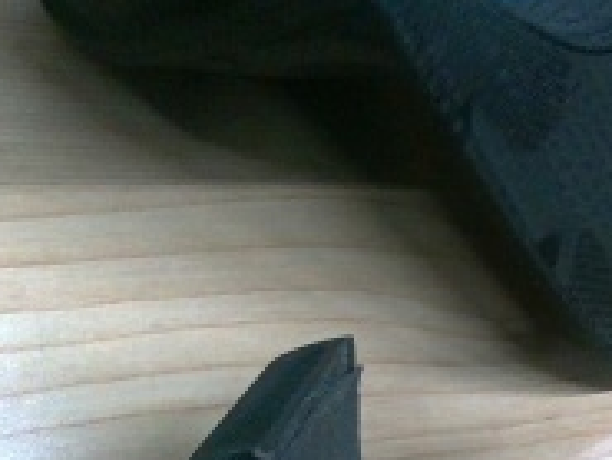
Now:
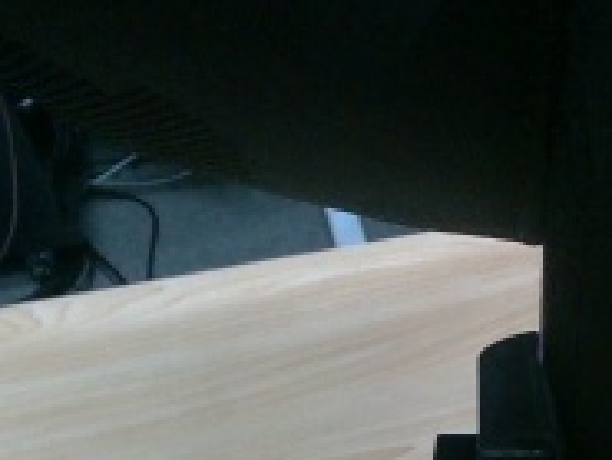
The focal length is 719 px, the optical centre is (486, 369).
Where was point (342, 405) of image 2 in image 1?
out of view
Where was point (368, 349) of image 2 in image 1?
out of view
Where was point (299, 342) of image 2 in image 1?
out of view
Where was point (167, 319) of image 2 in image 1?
out of view
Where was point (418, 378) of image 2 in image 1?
out of view
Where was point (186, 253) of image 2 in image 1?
out of view
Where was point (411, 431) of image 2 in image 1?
out of view
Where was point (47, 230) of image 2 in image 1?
out of view
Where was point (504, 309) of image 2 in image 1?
out of view
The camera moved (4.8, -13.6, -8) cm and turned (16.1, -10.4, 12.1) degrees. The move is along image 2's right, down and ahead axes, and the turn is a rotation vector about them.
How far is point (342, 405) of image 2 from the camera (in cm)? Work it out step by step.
Match in image 1: out of view, so can't triangulate
Estimated depth ≈ 38.0 cm
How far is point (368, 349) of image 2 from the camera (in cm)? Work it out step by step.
Match in image 1: out of view, so can't triangulate
Estimated depth ≈ 41.3 cm
